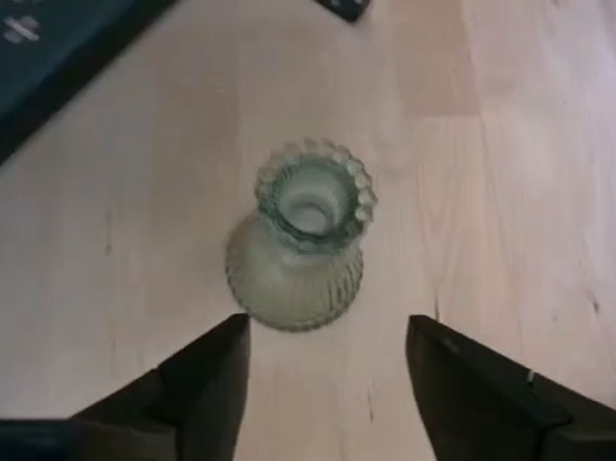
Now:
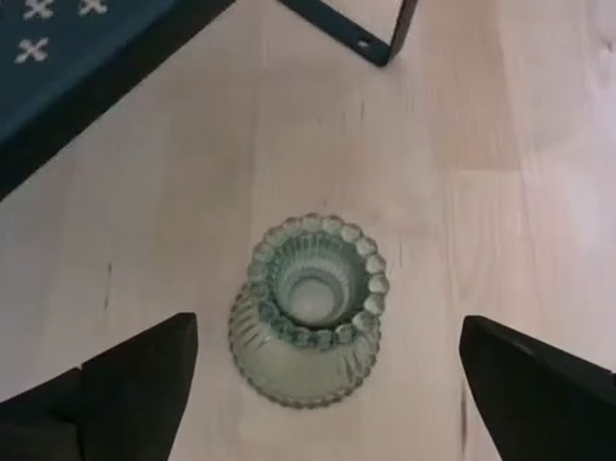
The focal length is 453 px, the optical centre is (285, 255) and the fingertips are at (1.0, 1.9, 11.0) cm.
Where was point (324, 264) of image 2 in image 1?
[317, 189]
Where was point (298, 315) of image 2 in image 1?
[300, 228]
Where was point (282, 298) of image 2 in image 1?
[285, 214]
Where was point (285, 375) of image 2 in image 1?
[281, 299]
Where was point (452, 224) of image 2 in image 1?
[421, 166]
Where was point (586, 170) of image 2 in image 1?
[536, 114]
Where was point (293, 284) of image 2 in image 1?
[293, 202]
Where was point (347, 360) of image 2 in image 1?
[337, 283]
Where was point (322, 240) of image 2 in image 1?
[317, 163]
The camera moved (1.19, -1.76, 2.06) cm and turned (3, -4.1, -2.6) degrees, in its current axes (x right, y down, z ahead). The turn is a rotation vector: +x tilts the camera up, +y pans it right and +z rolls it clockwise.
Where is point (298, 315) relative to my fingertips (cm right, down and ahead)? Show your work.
Same point in image 1: (300, 228)
Lens distortion: small
Corrected for the turn = (300, 228) rotated by (-3, 4.1, 2.6) degrees = (333, 253)
Parallax in y = 253 - 315 = -62 px
Pixels from centre = 253 - 255 = -2 px
Depth = (focal length × move down - pixels from centre × move ahead) / parallax = (453 × (-1.76) - (-2) × 2.06) / (-62) = (-797.28 - (-4.12)) / (-62) = -793.16 / (-62) = 12.8 cm
Right of the camera = (x - centre x) × depth / focal length = (298 - 285) × 12.8 / 453 = 0.4 cm
Down from the camera = (y - centre y) × depth / focal length = (315 - 255) × 12.8 / 453 = 1.7 cm
Offset = (right, down, depth) - fingertips = (0.4, 1.7, 12.8) - (1.0, 1.9, 11.0) = (-0.6, -0.2, 1.8) cm
Between the fingers? no
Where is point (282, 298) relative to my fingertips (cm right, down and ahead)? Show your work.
Same point in image 1: (285, 214)
Lens distortion: small
Corrected for the turn = (285, 214) rotated by (-3, 4.1, 2.6) degrees = (319, 239)
Parallax in y = 239 - 298 = -59 px
Pixels from centre = 239 - 255 = -16 px
Depth = (focal length × move down - pixels from centre × move ahead) / parallax = (453 × (-1.76) - (-16) × 2.06) / (-59) = (-797.28 - (-32.96)) / (-59) = -764.32 / (-59) = 13.0 cm
Right of the camera = (x - centre x) × depth / focal length = (282 - 285) × 13.0 / 453 = -0.1 cm
Down from the camera = (y - centre y) × depth / focal length = (298 - 255) × 13.0 / 453 = 1.2 cm
Offset = (right, down, depth) - fingertips = (-0.1, 1.2, 13.0) - (1.0, 1.9, 11.0) = (-1.1, -0.7, 2.0) cm
Between the fingers? no
